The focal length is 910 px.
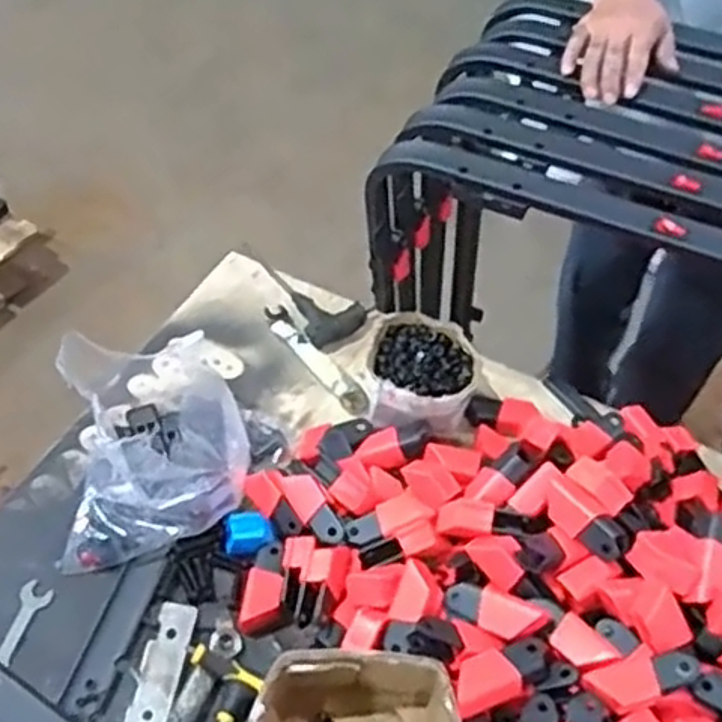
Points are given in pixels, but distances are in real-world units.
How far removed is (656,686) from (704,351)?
99.6 cm

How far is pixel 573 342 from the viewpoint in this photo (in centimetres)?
185.1

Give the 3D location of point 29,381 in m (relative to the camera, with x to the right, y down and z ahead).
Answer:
(-0.734, 0.044, 1.984)

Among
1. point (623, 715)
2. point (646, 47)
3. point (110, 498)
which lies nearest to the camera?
point (623, 715)

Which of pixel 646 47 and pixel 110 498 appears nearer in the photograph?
pixel 110 498

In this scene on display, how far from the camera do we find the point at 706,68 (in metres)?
0.986

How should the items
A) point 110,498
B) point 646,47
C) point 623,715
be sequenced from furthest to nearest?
point 646,47 → point 110,498 → point 623,715

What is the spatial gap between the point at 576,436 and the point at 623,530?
0.465ft

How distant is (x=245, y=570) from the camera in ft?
2.792

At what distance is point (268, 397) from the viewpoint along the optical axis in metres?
1.010

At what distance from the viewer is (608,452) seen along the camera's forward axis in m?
0.916

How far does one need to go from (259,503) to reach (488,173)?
1.248ft

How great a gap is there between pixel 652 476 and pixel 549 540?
150 mm

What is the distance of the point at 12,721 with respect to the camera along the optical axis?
451 mm

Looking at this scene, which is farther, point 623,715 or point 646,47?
point 646,47

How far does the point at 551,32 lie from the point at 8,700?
35.18 inches

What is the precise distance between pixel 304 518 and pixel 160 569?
143 millimetres

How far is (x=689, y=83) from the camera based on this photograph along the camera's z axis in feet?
3.189

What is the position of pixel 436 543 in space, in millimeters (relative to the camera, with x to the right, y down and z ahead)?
(69, 170, 858)

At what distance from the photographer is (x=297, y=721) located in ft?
2.516

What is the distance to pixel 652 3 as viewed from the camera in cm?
100.1

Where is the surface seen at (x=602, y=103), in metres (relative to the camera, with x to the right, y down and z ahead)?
(0.245, -0.264, 0.950)
